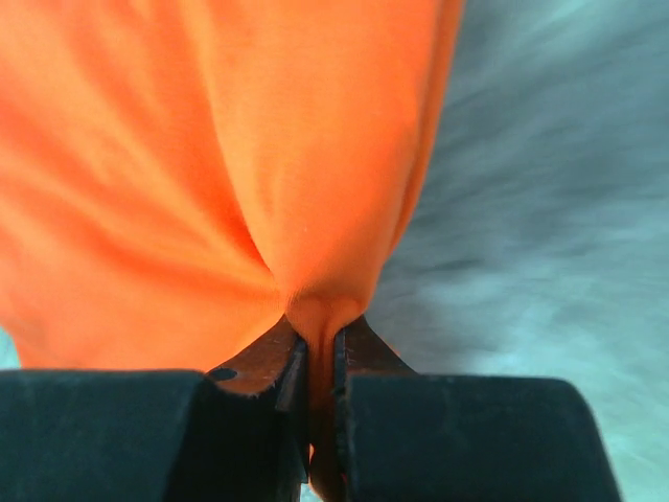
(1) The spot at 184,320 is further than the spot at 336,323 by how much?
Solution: 7.7 cm
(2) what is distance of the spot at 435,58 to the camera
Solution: 11.8 cm
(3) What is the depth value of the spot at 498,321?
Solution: 15.9 cm
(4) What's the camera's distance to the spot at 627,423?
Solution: 16.5 cm
